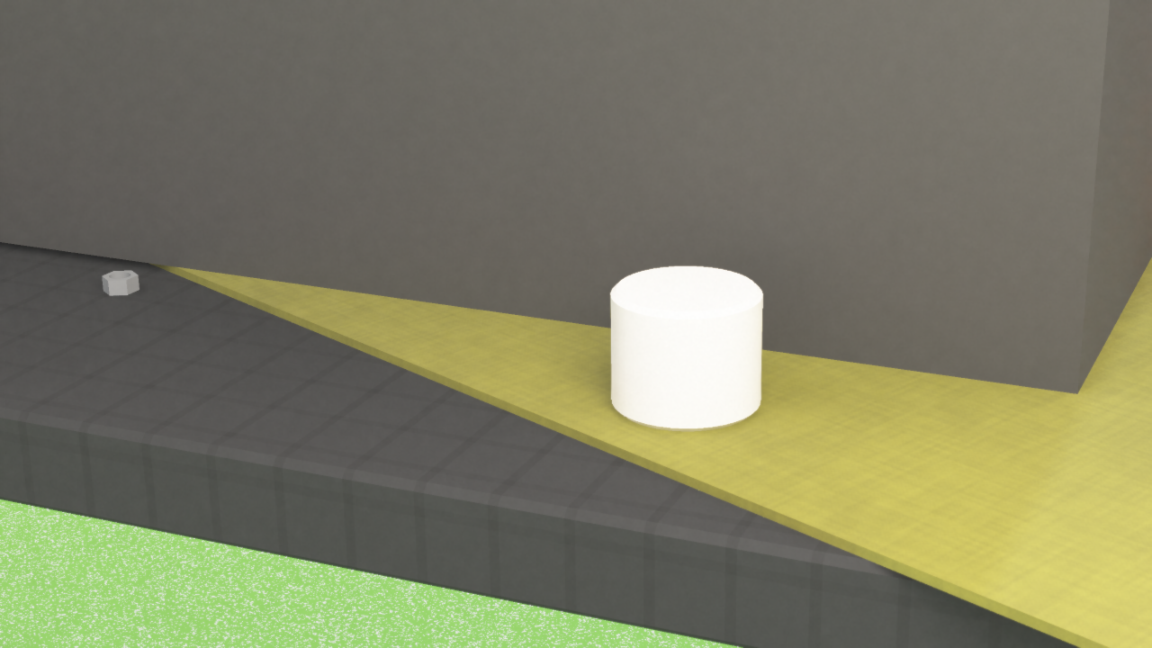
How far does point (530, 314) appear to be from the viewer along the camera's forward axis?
1.781ft

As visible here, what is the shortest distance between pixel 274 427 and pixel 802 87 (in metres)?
0.162

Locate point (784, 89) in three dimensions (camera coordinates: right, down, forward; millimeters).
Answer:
(55, -61, 488)

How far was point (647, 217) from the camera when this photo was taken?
0.517 m

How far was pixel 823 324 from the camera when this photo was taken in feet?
1.655

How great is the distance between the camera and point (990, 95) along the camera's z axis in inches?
18.33

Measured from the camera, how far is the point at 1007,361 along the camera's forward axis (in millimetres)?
486

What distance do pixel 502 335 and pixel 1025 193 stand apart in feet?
0.495

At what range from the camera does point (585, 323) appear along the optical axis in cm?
53.6

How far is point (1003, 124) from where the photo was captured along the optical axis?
1.530 ft

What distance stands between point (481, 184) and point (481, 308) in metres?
0.038

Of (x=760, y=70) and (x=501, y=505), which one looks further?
(x=760, y=70)

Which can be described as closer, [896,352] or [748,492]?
[748,492]

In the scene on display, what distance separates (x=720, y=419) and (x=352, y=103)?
159 mm

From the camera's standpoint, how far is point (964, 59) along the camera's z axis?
465mm

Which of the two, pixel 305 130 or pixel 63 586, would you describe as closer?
pixel 305 130

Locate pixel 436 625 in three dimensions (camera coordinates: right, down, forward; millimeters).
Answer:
(-170, 368, 2277)

